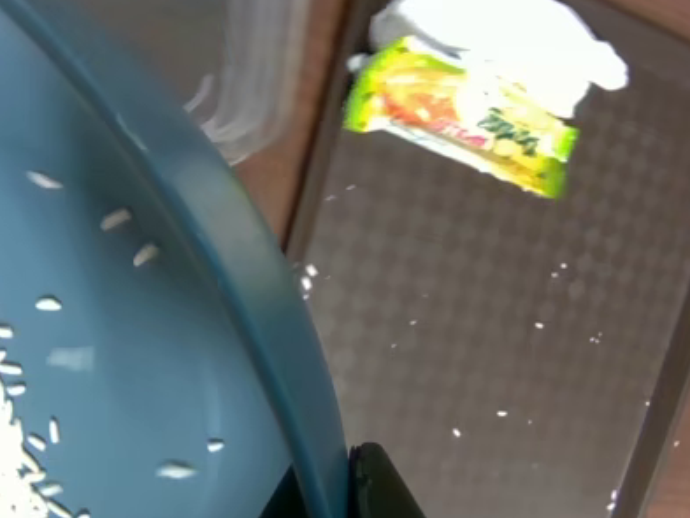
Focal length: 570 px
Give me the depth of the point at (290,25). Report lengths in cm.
28.7cm
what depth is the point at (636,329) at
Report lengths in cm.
39.0cm
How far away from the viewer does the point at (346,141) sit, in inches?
12.1in
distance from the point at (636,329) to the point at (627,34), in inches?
7.5in
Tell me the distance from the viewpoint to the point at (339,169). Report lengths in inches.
12.1in
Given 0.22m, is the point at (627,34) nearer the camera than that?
No
